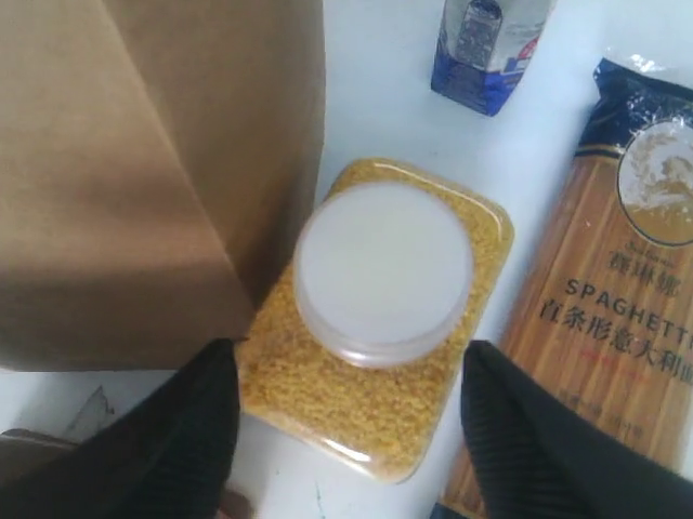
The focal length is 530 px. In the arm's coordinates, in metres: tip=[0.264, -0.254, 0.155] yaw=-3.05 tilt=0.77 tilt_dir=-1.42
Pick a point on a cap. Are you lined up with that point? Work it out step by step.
Cap: pixel (384, 271)
Going straight down, the gripper lands at: (354, 382)
Gap right in the image ≈ 0.007 m
Gap up in the image ≈ 0.020 m
Image right, in the arm's axes = (cos(yaw), sin(yaw)) = (cos(-3.05), sin(-3.05)) = (-0.996, -0.091)
Image up, in the arm's axes = (-sin(yaw), cos(yaw)) = (0.091, -0.996)
Move = gap right × image right + gap up × image up = 0.007 × (-0.996, -0.091) + 0.020 × (0.091, -0.996) = (-0.005, -0.021) m
New position = tip + move = (0.264, -0.254) + (-0.005, -0.021) = (0.259, -0.275) m
Length of the move = √((-0.005)² + (-0.021)²) = 0.022 m
Lined up (within 0.02 m)? 0.022 ≥ 0.02, so no
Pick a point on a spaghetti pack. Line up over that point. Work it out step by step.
Spaghetti pack: pixel (617, 304)
Going straight down, the gripper lands at: (354, 382)
Gap right in the image ≈ 0.112 m
Gap up in the image ≈ 0.048 m
Image right, in the arm's axes = (cos(yaw), sin(yaw)) = (cos(-3.05), sin(-3.05)) = (-0.996, -0.091)
Image up, in the arm's axes = (-sin(yaw), cos(yaw)) = (0.091, -0.996)
Move = gap right × image right + gap up × image up = 0.112 × (-0.996, -0.091) + 0.048 × (0.091, -0.996) = (-0.107, -0.058) m
New position = tip + move = (0.264, -0.254) + (-0.107, -0.058) = (0.157, -0.312) m
Length of the move = √((-0.107)² + (-0.058)²) = 0.122 m
Already lined up (within 0.02 m)? 0.122 ≥ 0.02, so no
